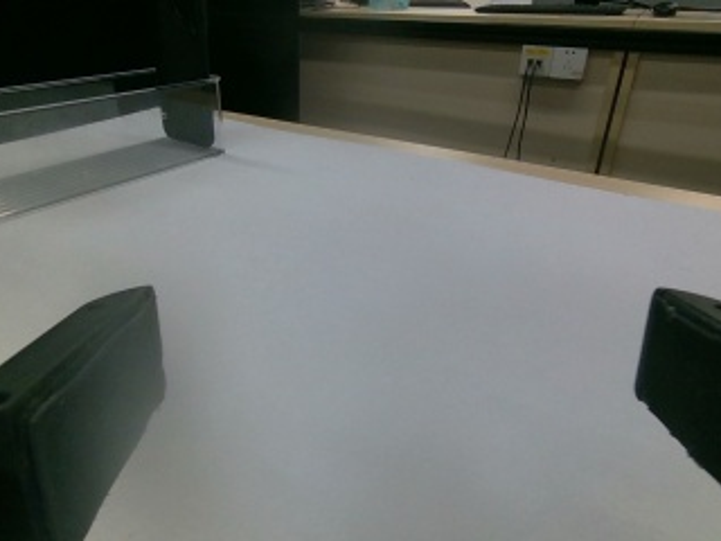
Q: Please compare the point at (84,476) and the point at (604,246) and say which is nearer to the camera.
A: That would be the point at (84,476).
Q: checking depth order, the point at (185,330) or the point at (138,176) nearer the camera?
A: The point at (185,330).
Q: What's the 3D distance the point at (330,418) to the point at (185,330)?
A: Around 3.7 in.
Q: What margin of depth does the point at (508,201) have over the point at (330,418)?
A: I'd say 7.5 in.
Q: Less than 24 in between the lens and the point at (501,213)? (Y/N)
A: Y
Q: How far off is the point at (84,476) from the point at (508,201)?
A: Estimated: 14.3 in.
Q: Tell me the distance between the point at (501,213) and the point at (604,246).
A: That's roughly 3.0 in.
